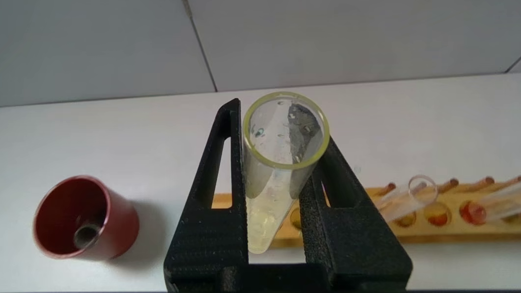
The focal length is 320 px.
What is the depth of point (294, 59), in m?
0.408
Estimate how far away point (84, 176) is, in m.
0.337
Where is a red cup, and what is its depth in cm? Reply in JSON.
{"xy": [85, 218], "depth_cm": 39.0}
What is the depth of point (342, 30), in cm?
36.0
